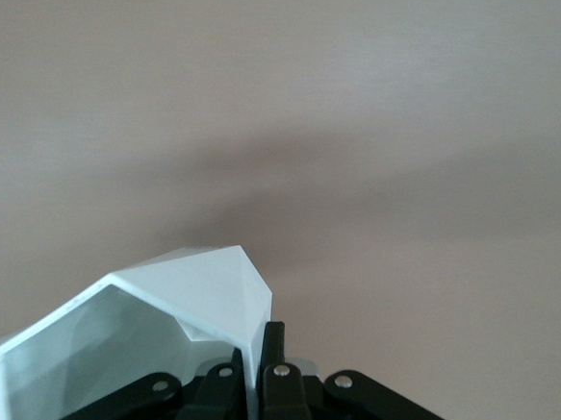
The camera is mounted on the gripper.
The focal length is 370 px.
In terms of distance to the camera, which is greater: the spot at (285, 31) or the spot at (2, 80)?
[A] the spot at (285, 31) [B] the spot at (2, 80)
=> B
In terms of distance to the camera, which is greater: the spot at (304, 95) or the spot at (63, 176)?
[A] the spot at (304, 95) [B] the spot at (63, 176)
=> B
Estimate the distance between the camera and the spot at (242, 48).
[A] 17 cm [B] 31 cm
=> B
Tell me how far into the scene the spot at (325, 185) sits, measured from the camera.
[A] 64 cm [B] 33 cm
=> B
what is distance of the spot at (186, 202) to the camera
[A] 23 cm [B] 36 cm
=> B
